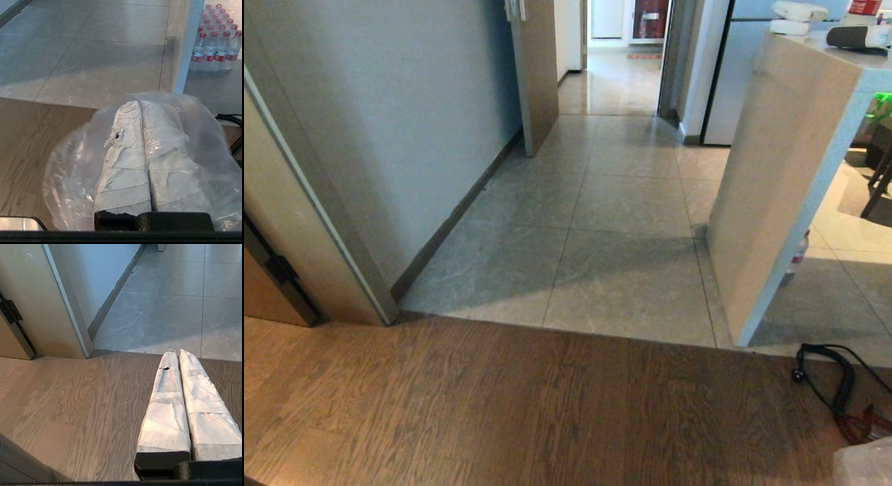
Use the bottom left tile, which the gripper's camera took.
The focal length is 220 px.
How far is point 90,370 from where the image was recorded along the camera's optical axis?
3.539ft

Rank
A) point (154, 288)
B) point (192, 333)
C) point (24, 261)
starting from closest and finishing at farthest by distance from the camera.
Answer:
point (24, 261), point (192, 333), point (154, 288)

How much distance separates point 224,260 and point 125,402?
5.434 feet

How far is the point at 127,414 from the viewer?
87.7 cm

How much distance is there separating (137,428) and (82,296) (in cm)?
70.3

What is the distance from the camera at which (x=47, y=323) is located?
1.030 metres

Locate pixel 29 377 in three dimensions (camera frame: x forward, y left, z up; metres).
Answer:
(1.107, 0.422, -0.060)

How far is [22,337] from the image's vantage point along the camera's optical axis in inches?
43.87

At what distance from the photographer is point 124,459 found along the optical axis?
754mm

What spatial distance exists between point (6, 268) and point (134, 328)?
0.641 metres

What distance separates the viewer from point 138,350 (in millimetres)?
1129

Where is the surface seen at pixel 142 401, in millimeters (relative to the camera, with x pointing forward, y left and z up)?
(904, -95, -156)

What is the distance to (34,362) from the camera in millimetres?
1178

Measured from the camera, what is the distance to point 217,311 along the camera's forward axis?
4.182 feet

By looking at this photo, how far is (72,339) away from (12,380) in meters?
0.345

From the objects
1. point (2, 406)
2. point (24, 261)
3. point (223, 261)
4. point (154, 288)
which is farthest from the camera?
point (223, 261)

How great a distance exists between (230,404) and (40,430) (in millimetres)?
758

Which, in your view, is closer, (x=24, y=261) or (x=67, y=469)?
(x=67, y=469)

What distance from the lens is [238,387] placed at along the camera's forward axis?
0.870 m

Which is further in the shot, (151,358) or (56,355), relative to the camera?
(56,355)

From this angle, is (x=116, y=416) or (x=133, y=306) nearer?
(x=116, y=416)

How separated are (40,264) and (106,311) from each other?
1.971 feet

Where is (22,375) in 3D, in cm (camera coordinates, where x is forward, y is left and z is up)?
(112.4, 46.0, -5.2)
